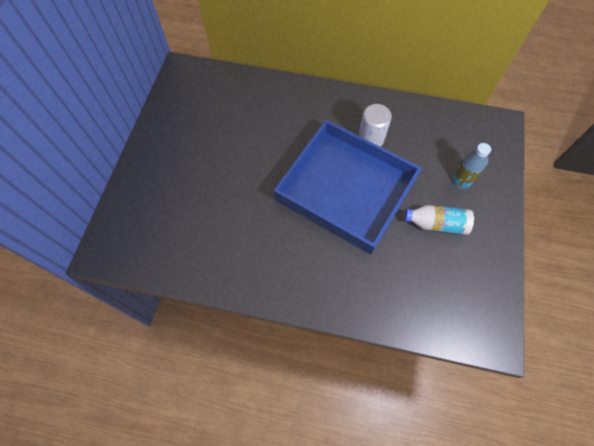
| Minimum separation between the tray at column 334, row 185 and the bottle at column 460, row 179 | 0.093 m |
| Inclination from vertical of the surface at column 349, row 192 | 90 deg |
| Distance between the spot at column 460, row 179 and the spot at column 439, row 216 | 0.143 m |
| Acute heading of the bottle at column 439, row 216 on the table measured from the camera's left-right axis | 8 deg |
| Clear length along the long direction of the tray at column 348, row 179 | 0.274 m |
